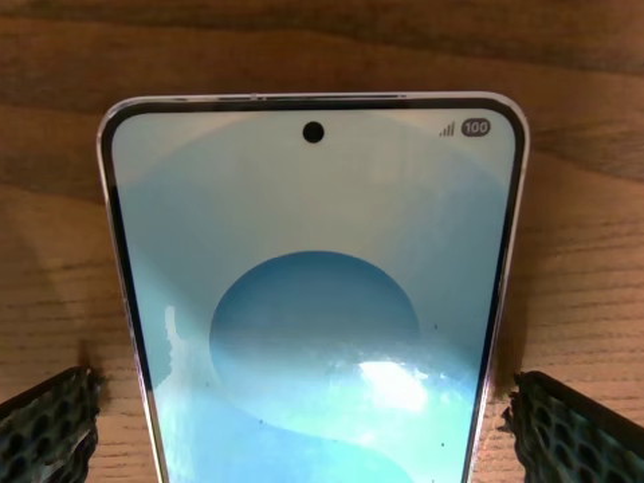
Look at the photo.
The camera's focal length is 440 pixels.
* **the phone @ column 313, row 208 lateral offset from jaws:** 0.1 in right
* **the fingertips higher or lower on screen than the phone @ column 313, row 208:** lower
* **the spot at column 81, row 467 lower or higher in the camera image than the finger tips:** lower
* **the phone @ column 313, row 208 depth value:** 3.0 in
